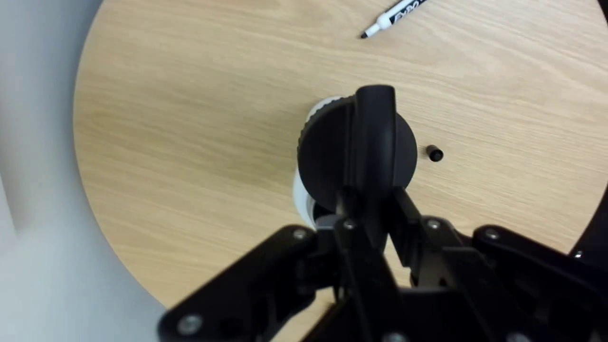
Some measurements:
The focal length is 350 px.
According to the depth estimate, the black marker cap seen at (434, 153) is 46.2cm from the camera.
